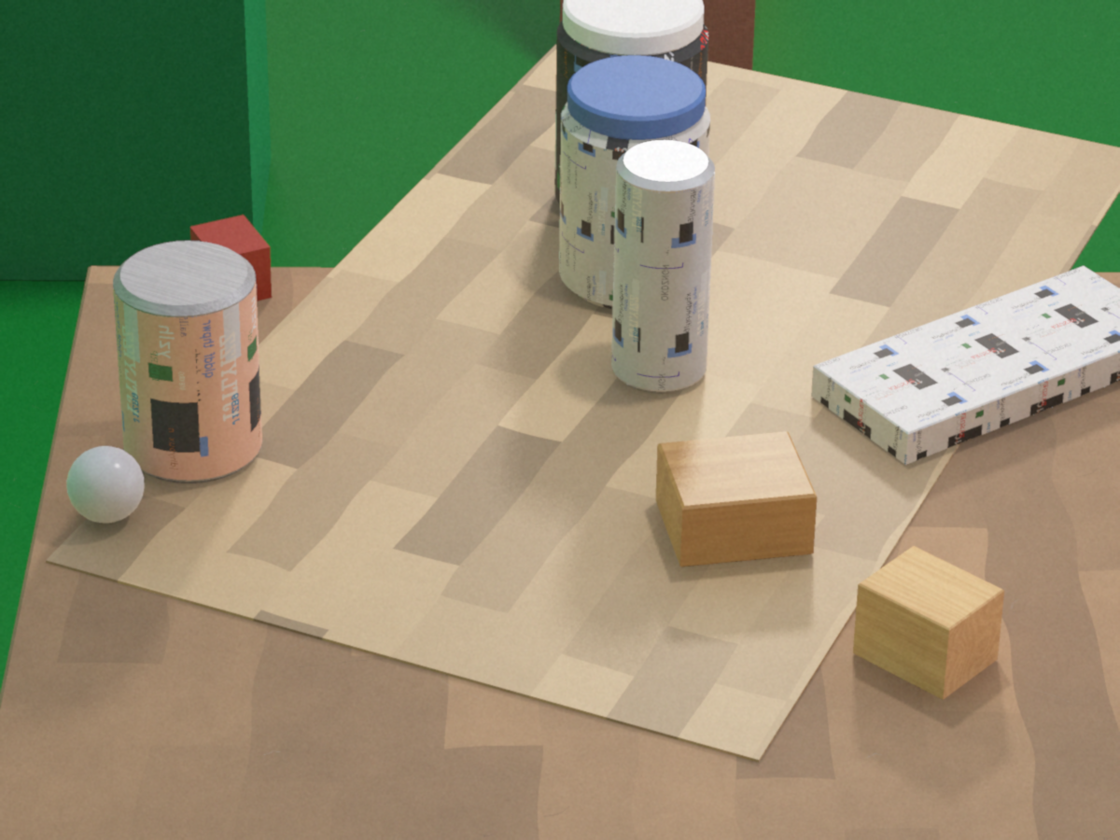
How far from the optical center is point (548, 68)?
2.247 m

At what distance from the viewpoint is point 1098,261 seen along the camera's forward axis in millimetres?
3672

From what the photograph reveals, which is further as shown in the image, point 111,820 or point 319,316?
point 319,316

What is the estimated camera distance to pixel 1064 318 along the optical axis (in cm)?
195.1

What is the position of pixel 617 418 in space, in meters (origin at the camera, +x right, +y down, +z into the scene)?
(0.031, -0.001, 1.898)

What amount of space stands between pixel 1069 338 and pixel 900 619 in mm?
307

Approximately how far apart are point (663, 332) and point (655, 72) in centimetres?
16.7

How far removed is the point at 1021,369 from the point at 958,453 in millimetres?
67

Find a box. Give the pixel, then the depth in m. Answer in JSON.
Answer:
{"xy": [978, 367], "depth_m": 1.907}

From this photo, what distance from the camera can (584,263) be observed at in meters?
1.981

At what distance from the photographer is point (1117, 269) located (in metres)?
3.659

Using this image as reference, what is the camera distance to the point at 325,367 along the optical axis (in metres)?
1.938

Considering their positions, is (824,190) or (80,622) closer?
(80,622)

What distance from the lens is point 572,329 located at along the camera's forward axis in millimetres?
1975

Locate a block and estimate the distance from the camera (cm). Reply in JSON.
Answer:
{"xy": [928, 622], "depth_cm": 167.6}

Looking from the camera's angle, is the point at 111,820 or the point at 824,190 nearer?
the point at 111,820

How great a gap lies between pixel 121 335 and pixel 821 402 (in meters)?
0.388

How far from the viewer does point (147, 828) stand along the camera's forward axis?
5.259 ft

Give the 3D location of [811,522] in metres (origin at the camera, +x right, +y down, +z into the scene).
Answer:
(0.129, 0.052, 1.779)
